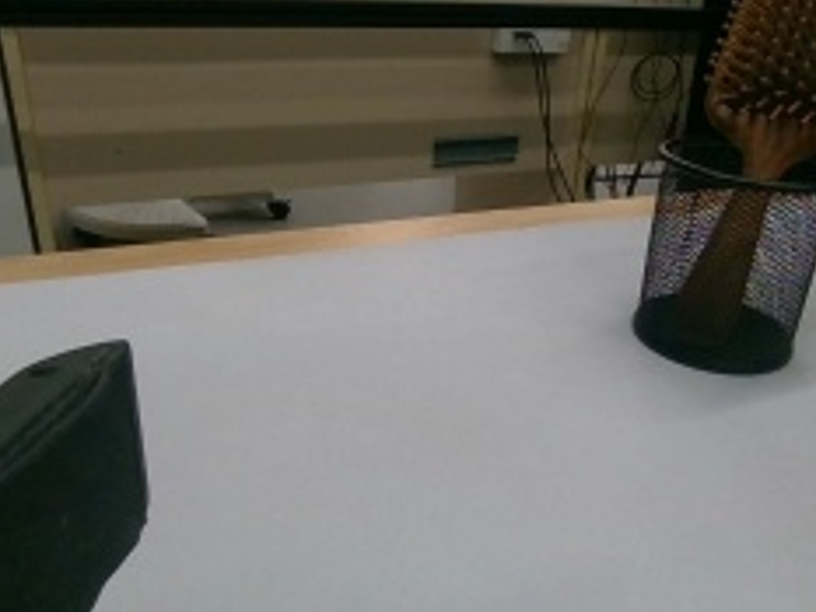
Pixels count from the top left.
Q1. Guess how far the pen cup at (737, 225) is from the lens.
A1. ~34.4 cm

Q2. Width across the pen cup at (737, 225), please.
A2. ~7.5 cm

